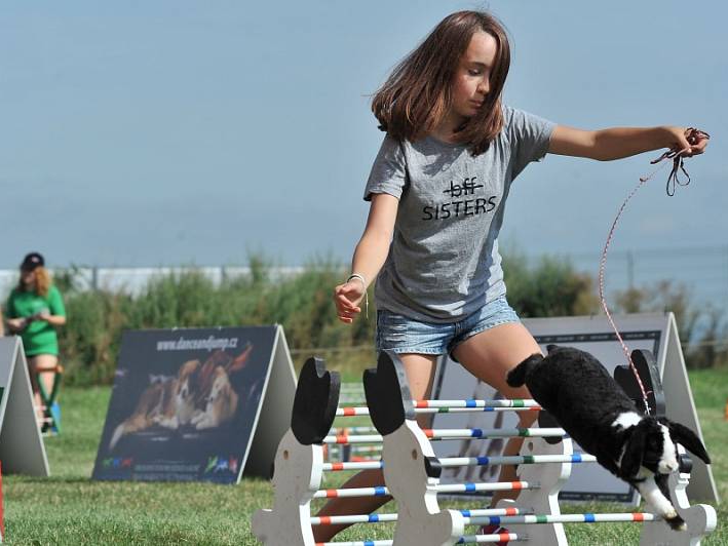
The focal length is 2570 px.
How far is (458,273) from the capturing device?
901 centimetres

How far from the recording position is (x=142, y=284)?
44457 mm

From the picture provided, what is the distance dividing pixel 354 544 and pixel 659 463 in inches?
60.0

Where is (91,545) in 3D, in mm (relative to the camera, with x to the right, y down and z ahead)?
(-1140, 1142, 10787)

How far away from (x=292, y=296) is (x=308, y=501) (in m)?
36.5

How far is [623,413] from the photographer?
291 inches

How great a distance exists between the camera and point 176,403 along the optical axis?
62.8 feet

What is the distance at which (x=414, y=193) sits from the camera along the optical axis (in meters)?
8.87

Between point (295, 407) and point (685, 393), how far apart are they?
6.46 metres

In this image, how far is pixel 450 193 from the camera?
891 cm

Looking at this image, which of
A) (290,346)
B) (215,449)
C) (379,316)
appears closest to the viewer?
(379,316)

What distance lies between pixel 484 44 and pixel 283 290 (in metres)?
36.8

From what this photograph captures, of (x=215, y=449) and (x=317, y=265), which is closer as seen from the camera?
(x=215, y=449)

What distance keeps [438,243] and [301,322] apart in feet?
118

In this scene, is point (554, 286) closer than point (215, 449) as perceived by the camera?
No

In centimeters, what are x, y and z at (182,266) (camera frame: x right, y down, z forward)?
(-320, -12, 4527)

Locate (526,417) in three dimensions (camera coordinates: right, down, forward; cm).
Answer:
(60, 53, 950)

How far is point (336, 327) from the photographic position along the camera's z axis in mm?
44940

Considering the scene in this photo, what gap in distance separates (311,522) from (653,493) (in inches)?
64.6

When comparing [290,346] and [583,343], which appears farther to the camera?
[290,346]

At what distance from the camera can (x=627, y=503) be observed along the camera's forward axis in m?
14.6

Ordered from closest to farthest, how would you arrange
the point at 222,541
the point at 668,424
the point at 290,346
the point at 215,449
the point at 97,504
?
1. the point at 668,424
2. the point at 222,541
3. the point at 97,504
4. the point at 215,449
5. the point at 290,346

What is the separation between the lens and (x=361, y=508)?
30.8 ft
